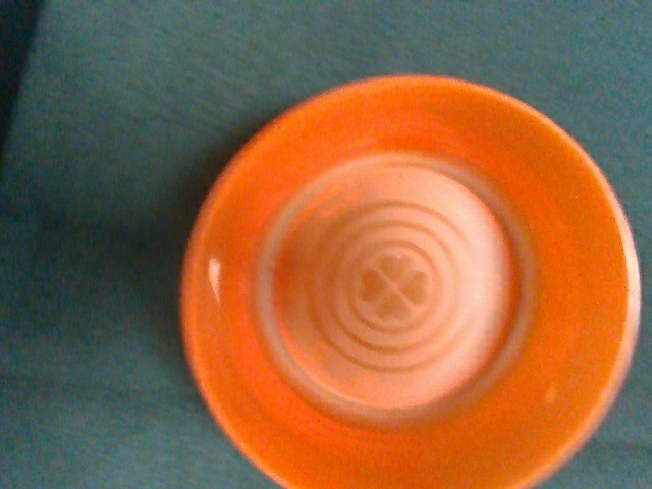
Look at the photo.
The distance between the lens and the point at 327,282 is 8 inches.
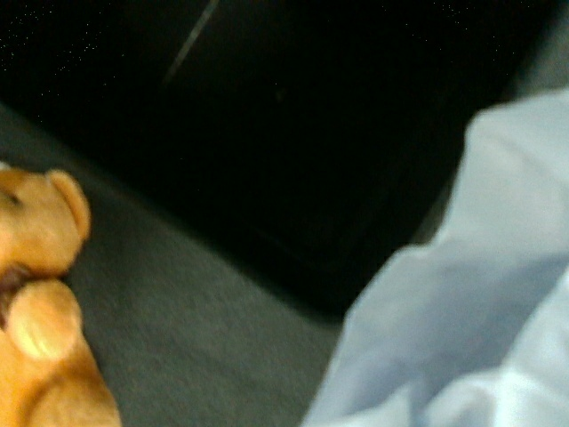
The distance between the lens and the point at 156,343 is 9 inches.
